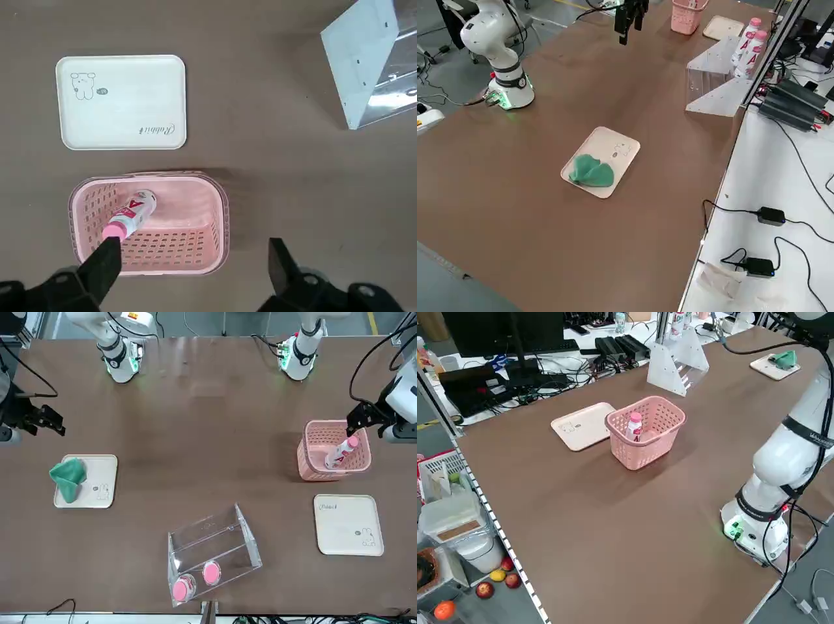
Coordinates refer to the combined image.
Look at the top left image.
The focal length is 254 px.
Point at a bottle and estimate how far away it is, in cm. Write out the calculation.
Position in the image: (128, 216)
Edge pixels: (120, 208), (139, 226)
Apparent size = √((139 − 120)² + (226 − 208)²) = 26 px
Real size ≈ 5.2 cm
Distance from the camera = focal length × real size ÷ apparent size = 254 × 5.2 ÷ 26 = 50.8 cm
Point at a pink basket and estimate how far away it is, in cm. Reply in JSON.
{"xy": [218, 214], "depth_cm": 47.8}
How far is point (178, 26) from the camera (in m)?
0.58
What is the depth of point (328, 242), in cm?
64.4
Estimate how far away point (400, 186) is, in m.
0.62
